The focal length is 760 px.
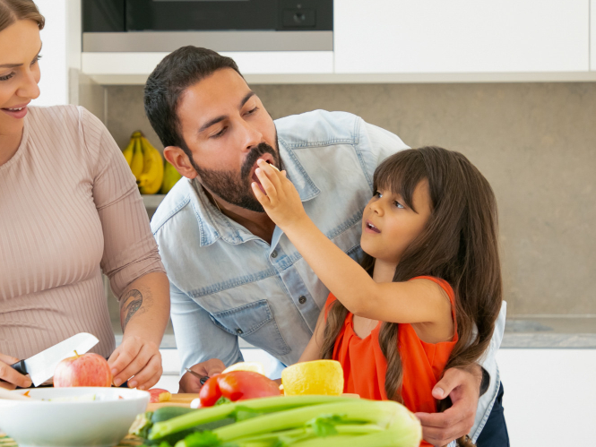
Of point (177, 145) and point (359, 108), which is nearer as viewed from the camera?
point (177, 145)

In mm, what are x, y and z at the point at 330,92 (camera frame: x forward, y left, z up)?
(2843, -119, 486)

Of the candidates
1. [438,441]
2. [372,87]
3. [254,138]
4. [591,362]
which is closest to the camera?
[438,441]

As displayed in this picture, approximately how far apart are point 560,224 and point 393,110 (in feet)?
2.44

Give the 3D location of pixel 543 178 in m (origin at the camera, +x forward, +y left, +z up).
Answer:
(2.88, -0.90, 0.17)

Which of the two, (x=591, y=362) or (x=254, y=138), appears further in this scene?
(x=591, y=362)

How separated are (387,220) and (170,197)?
1.52 feet

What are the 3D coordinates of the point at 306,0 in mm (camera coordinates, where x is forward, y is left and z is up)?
(2440, -28, 713)

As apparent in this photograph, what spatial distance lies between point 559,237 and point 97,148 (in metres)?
2.05

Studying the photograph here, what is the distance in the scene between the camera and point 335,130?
1598mm

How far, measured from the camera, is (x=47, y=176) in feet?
4.13

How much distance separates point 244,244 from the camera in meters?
1.49

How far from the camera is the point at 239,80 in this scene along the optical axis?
1.40 meters

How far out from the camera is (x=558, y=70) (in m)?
2.45

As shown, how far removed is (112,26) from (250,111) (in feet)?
4.01

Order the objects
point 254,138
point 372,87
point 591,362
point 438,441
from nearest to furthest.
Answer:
point 438,441 → point 254,138 → point 591,362 → point 372,87

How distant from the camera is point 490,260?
4.72 ft

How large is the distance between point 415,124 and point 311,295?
149 cm

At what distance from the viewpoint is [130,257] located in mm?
1329

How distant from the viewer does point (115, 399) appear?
722mm

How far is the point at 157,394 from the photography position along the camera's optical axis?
1021 mm

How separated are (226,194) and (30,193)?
0.38 metres

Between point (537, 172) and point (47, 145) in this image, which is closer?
point (47, 145)
